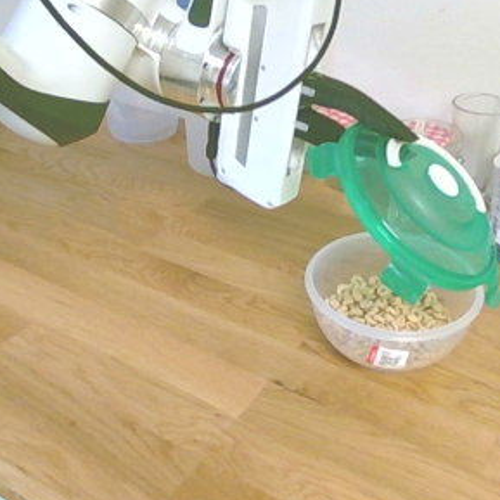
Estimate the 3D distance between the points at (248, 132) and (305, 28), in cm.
10.6
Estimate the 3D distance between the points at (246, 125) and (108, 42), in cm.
13.2
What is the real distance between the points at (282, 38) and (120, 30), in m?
0.128
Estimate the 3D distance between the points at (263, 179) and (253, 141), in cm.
3.4
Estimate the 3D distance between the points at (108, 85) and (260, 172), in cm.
14.5
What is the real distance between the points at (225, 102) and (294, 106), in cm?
6.2
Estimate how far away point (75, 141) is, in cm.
54.0
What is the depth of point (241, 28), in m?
0.541
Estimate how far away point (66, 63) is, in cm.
50.6
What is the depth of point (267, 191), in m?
0.582
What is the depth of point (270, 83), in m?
0.543
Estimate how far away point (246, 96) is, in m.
0.565
